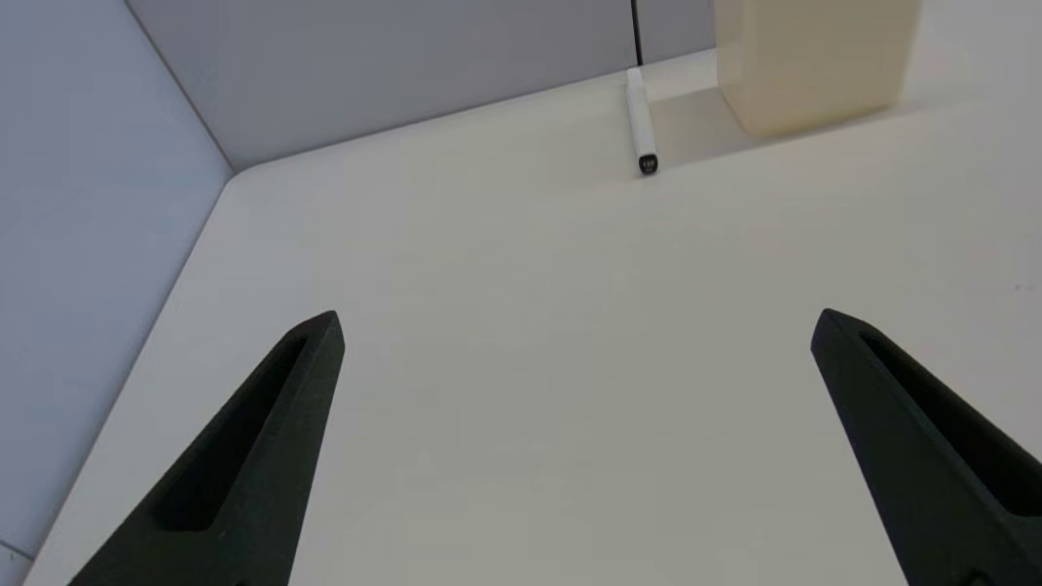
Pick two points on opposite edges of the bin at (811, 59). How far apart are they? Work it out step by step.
True size ≈ 12.6 cm
Opposite edges: (717, 69), (907, 69)
Size in pixels = 907 - 717 = 190 px
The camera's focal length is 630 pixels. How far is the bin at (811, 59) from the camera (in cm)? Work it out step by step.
Distance from the camera = focal length × true size / size in pixels = 630 × 12.6 / 190 = 41.8 cm
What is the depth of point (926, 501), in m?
0.086
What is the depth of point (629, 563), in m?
0.261
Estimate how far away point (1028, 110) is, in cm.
40.5
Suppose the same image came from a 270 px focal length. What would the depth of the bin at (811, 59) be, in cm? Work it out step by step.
Distance from the camera = focal length × true size / size in pixels = 270 × 12.6 / 190 = 17.9 cm
